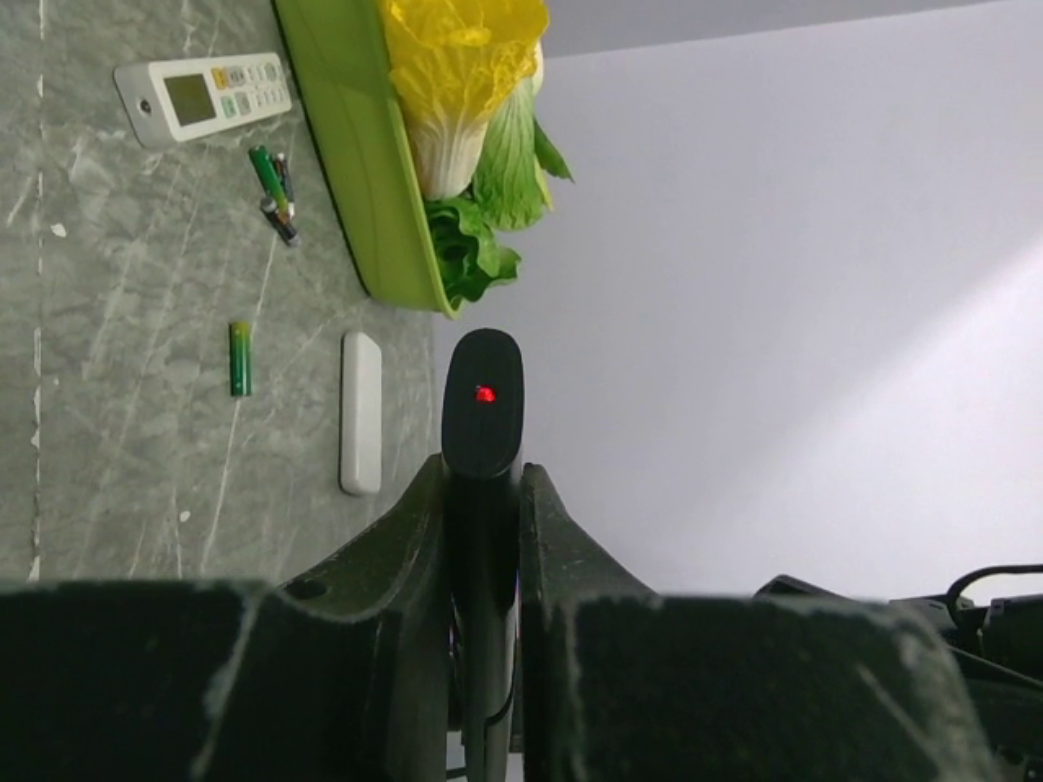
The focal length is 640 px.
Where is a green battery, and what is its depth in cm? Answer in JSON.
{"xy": [237, 329], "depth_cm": 36.7}
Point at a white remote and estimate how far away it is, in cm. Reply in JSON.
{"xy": [180, 101], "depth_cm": 30.6}
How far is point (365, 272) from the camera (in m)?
0.57
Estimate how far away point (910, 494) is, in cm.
79.7
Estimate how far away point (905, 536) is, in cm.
79.3
